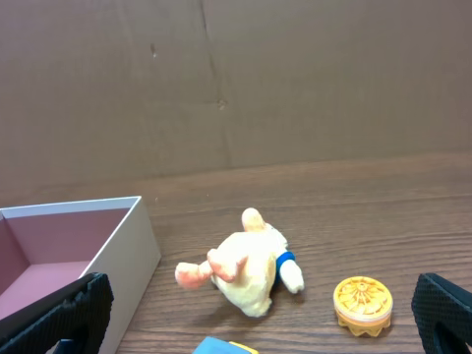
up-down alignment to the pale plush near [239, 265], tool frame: down 11.7cm
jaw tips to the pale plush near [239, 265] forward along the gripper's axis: 15.1cm
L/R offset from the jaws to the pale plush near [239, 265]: left 1.7cm
